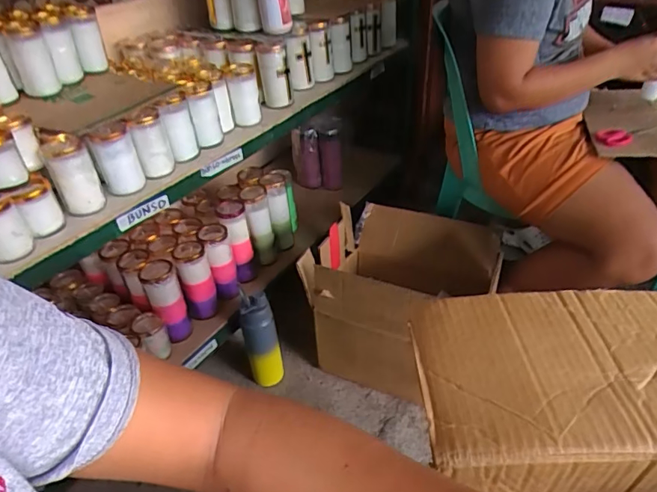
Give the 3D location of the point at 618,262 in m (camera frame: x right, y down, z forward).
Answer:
(0.551, 0.031, 0.910)

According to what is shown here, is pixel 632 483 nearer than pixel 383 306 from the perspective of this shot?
Yes

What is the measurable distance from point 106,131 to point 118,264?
0.381 meters

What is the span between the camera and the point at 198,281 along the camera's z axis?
1.127 m

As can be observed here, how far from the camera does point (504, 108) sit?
1.002 meters

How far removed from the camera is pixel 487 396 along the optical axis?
0.348m

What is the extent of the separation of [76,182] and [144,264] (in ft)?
1.108

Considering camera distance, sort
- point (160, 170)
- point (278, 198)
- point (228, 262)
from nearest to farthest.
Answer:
1. point (160, 170)
2. point (228, 262)
3. point (278, 198)

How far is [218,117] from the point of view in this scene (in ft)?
3.341

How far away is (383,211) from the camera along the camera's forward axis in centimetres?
135.2

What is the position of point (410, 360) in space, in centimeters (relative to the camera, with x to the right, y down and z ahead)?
(18.4, 25.7, 107.2)

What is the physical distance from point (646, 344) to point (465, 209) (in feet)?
2.985

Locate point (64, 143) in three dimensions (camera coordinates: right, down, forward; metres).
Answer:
(-0.440, -0.171, 0.799)

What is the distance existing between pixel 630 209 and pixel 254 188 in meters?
0.867

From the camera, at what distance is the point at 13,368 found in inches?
8.54

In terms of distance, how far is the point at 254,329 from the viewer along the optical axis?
1142 millimetres

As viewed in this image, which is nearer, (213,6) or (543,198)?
(543,198)

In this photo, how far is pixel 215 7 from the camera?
4.271ft

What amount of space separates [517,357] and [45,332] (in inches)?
12.68

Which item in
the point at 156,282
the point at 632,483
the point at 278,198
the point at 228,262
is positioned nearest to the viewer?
the point at 632,483

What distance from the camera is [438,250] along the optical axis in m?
1.235

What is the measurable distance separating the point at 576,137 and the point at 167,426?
3.327ft

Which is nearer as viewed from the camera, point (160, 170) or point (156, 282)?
point (160, 170)
